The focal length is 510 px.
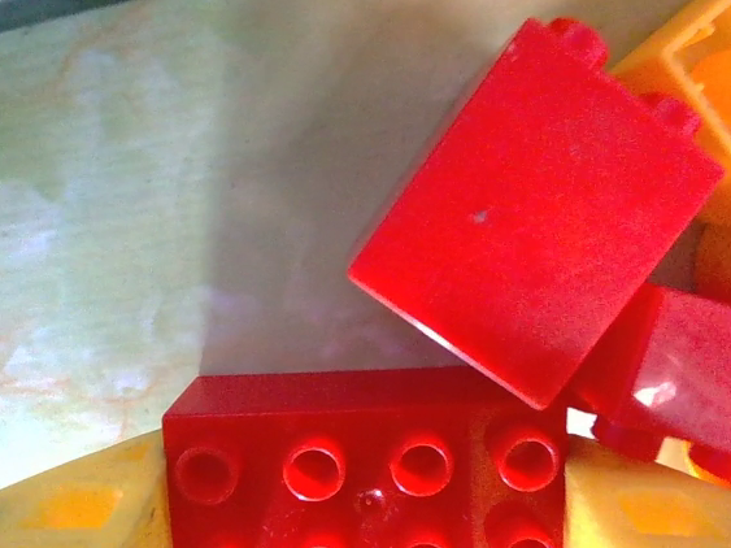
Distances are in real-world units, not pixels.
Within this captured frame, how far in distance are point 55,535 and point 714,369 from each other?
3.31 inches

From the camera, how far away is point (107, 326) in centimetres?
9.5

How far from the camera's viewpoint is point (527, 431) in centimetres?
7.4

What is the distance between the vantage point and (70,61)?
88 millimetres

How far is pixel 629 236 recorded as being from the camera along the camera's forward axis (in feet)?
0.21

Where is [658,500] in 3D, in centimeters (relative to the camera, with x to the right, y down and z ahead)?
(3.8, 3.0, 6.7)

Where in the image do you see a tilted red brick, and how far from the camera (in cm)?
(530, 221), 6.3 cm

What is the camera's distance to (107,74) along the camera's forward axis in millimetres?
89

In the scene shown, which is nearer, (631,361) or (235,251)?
(631,361)

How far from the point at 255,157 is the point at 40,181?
0.128 feet

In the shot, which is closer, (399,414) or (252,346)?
(399,414)

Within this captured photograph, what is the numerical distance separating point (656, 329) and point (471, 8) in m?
0.06

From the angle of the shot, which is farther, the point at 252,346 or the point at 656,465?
the point at 252,346

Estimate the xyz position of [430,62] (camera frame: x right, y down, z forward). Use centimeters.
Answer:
(1.2, -3.7, 9.0)

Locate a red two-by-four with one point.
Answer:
(361, 474)

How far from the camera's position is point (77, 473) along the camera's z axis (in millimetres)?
73

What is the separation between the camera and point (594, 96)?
61mm

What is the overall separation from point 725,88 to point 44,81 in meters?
0.11

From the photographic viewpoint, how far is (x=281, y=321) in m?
0.10
